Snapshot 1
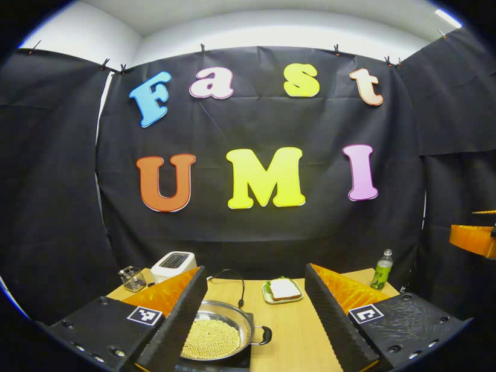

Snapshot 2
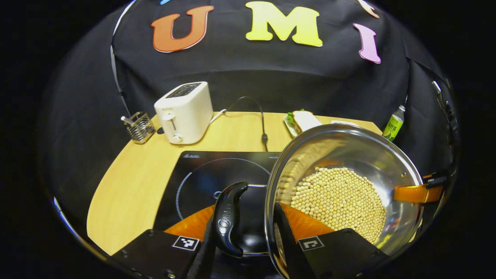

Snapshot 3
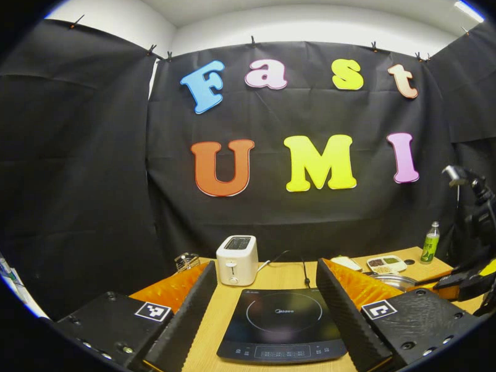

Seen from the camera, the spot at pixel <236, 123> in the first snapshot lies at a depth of 0.832m.
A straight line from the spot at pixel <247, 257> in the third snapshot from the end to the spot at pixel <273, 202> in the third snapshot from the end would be 0.307m long.
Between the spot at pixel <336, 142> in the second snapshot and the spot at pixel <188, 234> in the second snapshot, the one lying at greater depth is the spot at pixel <336, 142> in the second snapshot.
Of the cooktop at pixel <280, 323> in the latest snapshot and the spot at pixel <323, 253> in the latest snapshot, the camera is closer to the cooktop at pixel <280, 323> in the latest snapshot.
